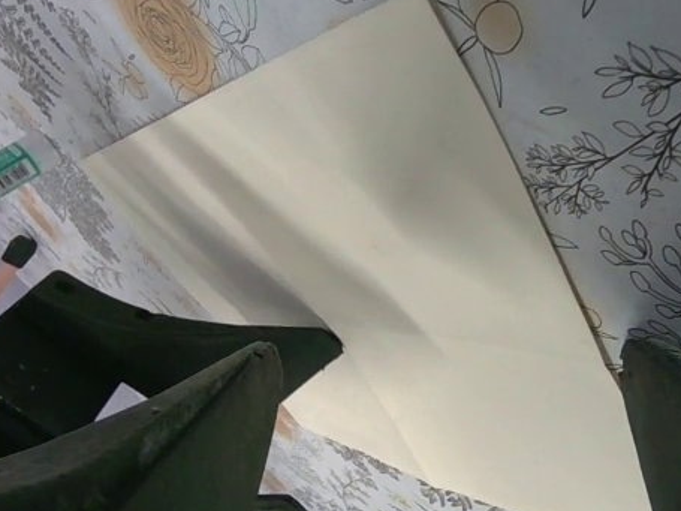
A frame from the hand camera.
Input: Pixel (303,9) — depth, in mm? Roughly is fine. Answer in JSON.
Output: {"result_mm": 150}
Input: Pixel (623,505) — depth, in mm? Roughly is fine. Answer in JSON.
Output: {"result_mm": 187}
Input: Pixel (259,388) — depth, in mm? Roughly is fine. Answer in JSON.
Output: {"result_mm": 136}
Input: Pixel (168,215) — depth, in mm? Roughly is fine. Answer in JSON.
Output: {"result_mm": 308}
